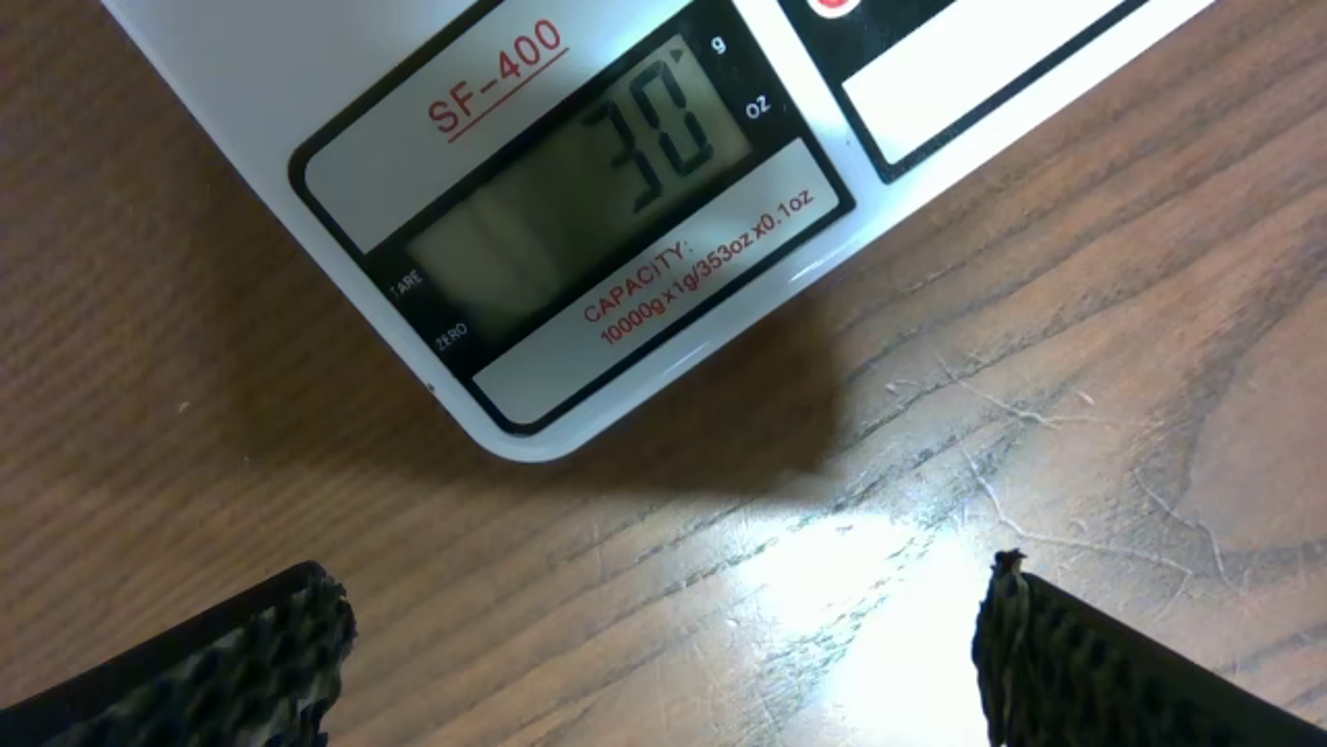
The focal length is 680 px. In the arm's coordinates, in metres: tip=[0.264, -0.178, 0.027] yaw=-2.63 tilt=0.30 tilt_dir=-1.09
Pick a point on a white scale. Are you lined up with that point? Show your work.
White scale: pixel (569, 175)
Where the gripper would land: (660, 516)
Offset right in the image ≈ -0.014 m
Offset up in the image ≈ 0.062 m
Image right, in the arm's axes = (cos(yaw), sin(yaw)) = (cos(-2.63), sin(-2.63)) = (-0.872, -0.490)
Image up, in the arm's axes = (-sin(yaw), cos(yaw)) = (0.490, -0.872)
Move = offset right × image right + offset up × image up = -0.014 × (-0.872, -0.490) + 0.062 × (0.490, -0.872) = (0.043, -0.047) m
Goal = tip + move = (0.264, -0.178) + (0.043, -0.047) = (0.307, -0.225) m
Distance to move = √(0.043² + (-0.047)²) = 0.064 m
Lined up (within 0.02 m)? 0.064 ≥ 0.02, so no
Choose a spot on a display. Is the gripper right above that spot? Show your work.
Display: pixel (652, 142)
Where the gripper would land: (660, 516)
Offset right in the image ≈ -0.002 m
Offset up in the image ≈ 0.066 m
Image right, in the arm's axes = (cos(yaw), sin(yaw)) = (cos(-2.63), sin(-2.63)) = (-0.872, -0.490)
Image up, in the arm's axes = (-sin(yaw), cos(yaw)) = (0.490, -0.872)
Move = offset right × image right + offset up × image up = -0.002 × (-0.872, -0.490) + 0.066 × (0.490, -0.872) = (0.034, -0.057) m
Goal = tip + move = (0.264, -0.178) + (0.034, -0.057) = (0.298, -0.235) m
Distance to move = √(0.034² + (-0.057)²) = 0.066 m
Lined up (within 0.02 m)? 0.066 ≥ 0.02, so no
